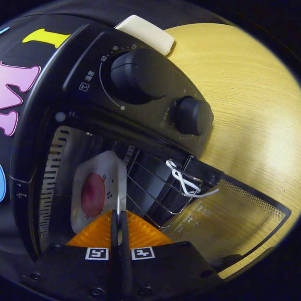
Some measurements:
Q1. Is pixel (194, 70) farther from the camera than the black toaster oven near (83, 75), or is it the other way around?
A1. pixel (194, 70)

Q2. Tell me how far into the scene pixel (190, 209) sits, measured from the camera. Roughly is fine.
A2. 17cm

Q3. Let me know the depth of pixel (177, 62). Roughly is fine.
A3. 25cm

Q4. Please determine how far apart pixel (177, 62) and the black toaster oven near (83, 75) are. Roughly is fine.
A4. 29cm

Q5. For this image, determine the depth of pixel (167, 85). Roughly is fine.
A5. 7cm

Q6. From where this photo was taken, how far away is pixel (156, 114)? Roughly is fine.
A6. 9cm

